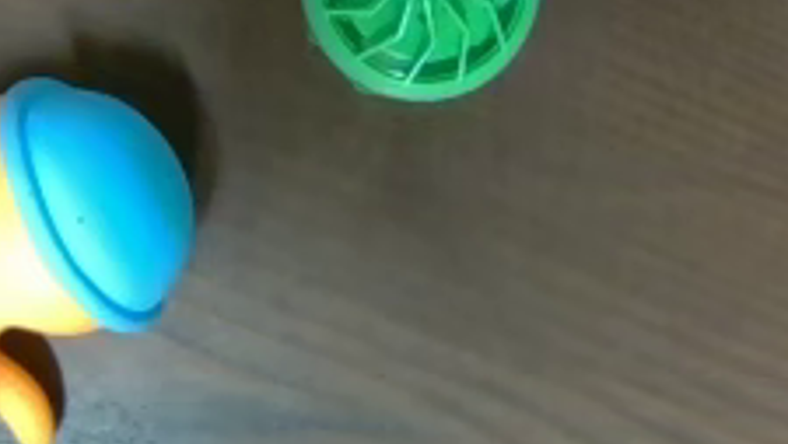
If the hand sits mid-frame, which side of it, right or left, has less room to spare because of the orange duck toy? left
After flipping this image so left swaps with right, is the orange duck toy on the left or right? right
